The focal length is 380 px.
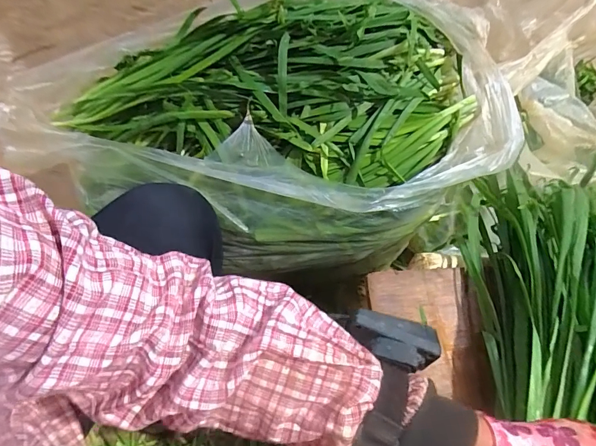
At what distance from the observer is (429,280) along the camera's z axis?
1.425 feet

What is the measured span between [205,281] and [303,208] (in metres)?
0.23

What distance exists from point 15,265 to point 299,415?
18.8 centimetres

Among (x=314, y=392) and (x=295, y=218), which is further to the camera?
(x=295, y=218)

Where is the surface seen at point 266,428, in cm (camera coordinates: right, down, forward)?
(-2.1, 14.0, 25.5)

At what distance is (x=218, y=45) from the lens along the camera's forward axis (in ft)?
1.69

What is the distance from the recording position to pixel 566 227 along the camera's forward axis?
0.39 metres

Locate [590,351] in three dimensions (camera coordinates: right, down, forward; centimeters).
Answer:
(24.4, 10.8, 32.4)

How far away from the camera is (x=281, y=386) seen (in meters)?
0.25

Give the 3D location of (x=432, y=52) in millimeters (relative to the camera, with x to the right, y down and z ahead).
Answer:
(170, -216, 492)

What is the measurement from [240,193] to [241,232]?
51 millimetres

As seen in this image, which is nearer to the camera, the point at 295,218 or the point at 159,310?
the point at 159,310

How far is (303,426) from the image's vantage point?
0.25 metres

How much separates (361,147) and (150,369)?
1.144ft

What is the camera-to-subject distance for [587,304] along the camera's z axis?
345mm

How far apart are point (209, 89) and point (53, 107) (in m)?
0.26

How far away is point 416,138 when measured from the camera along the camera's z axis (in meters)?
0.48

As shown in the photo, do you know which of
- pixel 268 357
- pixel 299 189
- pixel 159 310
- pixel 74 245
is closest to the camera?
pixel 74 245

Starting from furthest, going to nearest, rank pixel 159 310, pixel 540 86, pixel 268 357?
pixel 540 86 → pixel 268 357 → pixel 159 310

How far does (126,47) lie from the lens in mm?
580

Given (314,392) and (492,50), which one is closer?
(314,392)

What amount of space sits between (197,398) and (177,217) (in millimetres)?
239

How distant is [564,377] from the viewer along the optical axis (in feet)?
1.05
